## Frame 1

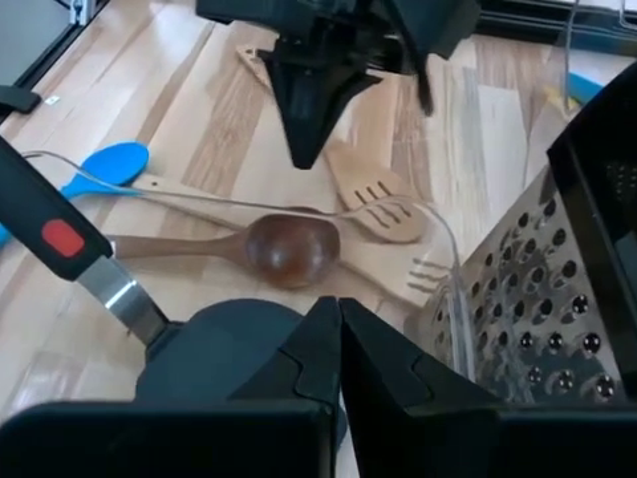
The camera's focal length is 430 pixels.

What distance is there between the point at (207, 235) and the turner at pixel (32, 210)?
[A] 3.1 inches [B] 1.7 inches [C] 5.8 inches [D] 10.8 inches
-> [C] 5.8 inches
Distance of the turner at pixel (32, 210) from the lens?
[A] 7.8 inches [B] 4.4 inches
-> [A] 7.8 inches
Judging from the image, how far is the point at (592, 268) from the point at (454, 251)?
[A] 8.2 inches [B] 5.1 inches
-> [A] 8.2 inches
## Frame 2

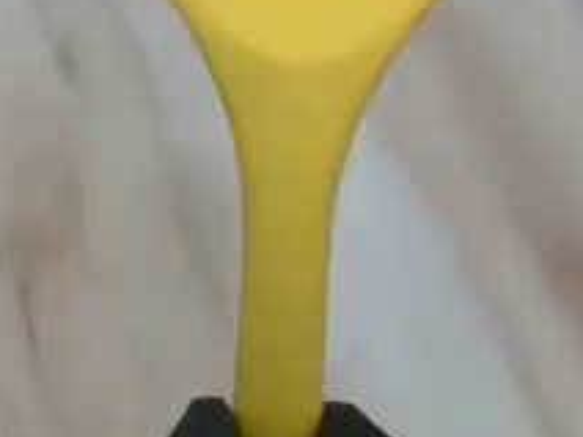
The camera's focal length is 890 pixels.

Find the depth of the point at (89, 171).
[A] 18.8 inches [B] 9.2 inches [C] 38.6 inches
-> [B] 9.2 inches
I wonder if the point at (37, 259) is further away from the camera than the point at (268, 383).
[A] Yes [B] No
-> [A] Yes
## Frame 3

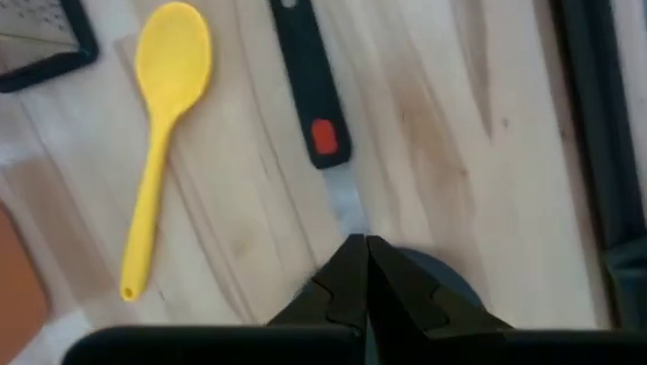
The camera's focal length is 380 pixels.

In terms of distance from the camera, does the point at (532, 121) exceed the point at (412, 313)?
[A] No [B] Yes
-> [B] Yes
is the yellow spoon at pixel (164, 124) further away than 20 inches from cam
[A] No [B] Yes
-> [A] No
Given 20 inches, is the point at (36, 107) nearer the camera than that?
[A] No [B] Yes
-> [B] Yes
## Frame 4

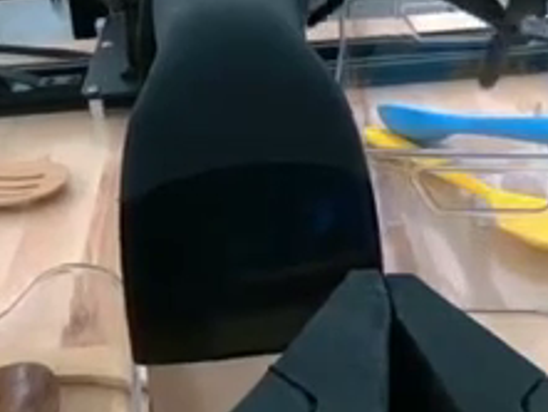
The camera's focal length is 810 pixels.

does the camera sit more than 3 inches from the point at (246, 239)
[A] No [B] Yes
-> [B] Yes
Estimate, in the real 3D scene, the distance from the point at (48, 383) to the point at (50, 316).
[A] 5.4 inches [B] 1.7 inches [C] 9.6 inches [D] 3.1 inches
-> [D] 3.1 inches
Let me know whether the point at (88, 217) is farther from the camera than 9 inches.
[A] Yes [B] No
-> [A] Yes
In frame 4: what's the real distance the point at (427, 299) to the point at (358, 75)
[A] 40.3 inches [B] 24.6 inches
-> [B] 24.6 inches
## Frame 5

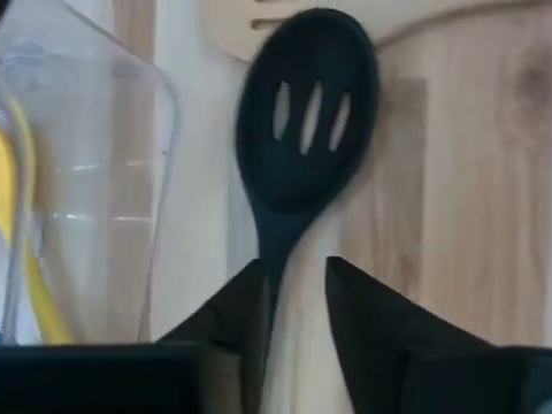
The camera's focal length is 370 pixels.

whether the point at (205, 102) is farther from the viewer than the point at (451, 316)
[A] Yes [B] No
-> [A] Yes
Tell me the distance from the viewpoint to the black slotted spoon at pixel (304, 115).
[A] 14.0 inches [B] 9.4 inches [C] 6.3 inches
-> [C] 6.3 inches
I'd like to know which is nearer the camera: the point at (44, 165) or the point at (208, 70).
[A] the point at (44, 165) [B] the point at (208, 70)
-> [B] the point at (208, 70)
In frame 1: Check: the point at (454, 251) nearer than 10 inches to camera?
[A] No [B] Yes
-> [A] No
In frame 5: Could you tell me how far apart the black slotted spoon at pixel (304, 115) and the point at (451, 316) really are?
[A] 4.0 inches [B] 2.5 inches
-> [A] 4.0 inches
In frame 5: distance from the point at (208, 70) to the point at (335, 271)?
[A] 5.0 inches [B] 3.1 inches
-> [A] 5.0 inches
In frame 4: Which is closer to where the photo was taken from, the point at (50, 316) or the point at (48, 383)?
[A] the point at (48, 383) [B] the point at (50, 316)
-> [A] the point at (48, 383)
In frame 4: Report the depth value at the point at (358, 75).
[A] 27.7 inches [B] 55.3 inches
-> [A] 27.7 inches
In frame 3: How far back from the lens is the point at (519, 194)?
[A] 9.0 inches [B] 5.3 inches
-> [A] 9.0 inches
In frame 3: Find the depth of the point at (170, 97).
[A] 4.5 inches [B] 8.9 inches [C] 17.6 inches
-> [B] 8.9 inches
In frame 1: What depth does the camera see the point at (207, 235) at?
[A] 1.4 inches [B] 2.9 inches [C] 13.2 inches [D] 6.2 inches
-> [C] 13.2 inches
